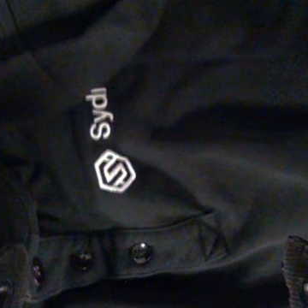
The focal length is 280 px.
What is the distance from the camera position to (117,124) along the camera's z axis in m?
0.159

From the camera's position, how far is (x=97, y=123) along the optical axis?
15.8 centimetres

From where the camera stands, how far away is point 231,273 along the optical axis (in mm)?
182

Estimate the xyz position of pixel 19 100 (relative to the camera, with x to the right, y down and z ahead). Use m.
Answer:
(-0.068, -0.027, 0.140)

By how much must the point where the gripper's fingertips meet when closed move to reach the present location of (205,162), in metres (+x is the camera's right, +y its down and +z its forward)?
(0.030, -0.029, 0.069)

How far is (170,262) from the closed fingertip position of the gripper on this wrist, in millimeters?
77

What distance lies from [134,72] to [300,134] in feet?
0.345

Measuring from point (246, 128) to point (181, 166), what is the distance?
0.044 m

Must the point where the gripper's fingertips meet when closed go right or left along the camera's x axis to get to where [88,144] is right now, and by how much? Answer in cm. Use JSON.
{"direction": "left", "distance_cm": 3.8}

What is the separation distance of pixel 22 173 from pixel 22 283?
78 mm

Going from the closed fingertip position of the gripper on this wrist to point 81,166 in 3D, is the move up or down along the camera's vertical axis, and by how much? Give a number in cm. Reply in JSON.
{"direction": "up", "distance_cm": 2.7}

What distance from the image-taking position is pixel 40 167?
159 millimetres

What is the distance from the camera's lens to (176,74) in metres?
0.156

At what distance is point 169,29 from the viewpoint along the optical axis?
14.8cm

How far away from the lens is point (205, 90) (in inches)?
6.26

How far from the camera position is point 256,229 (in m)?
0.171

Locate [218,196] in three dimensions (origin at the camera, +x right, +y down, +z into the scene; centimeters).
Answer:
(3.9, 2.6, 16.7)

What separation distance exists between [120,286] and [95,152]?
0.287ft

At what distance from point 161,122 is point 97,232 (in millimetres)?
75

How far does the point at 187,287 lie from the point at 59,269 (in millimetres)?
82

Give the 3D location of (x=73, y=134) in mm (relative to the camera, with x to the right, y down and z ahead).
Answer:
(-46, -11, 157)

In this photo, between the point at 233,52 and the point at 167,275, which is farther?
the point at 167,275

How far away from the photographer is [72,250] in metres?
0.165

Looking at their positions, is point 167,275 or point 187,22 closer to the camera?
point 187,22
